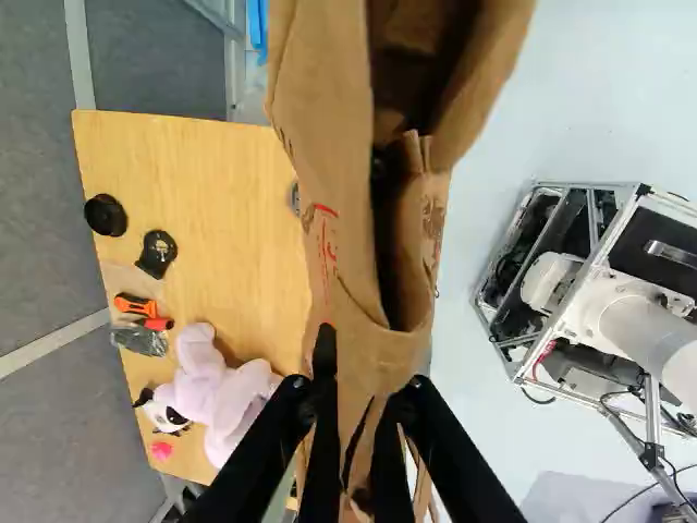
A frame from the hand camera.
Pixel column 60, row 302 lies at roughly 563 millimetres from the camera.
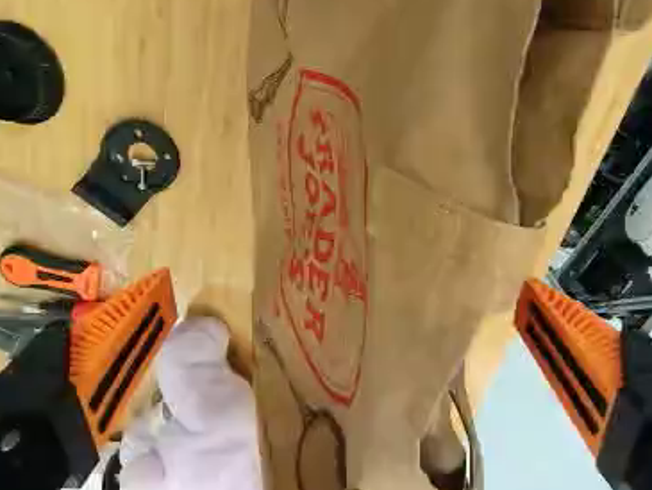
Pixel column 61, row 458 lies at roughly 120 millimetres from the camera.
